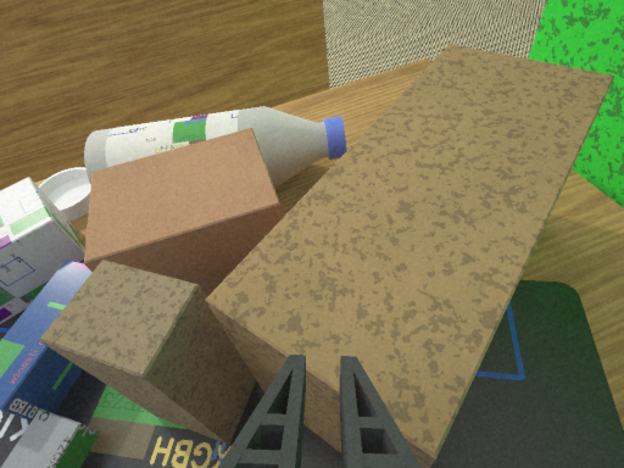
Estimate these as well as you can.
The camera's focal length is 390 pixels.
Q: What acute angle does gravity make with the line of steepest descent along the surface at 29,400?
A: 0 deg.
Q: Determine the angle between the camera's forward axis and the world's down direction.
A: 40 deg.
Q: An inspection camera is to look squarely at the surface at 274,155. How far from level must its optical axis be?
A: 22 deg.
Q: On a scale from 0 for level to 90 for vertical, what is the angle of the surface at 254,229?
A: 90 deg.
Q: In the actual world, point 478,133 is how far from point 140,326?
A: 0.15 m.
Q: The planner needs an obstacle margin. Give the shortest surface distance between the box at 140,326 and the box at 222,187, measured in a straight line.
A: 0.03 m.
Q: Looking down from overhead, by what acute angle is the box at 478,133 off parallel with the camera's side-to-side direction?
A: 54 deg.
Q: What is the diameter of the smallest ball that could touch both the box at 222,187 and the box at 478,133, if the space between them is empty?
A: 0.03 m.
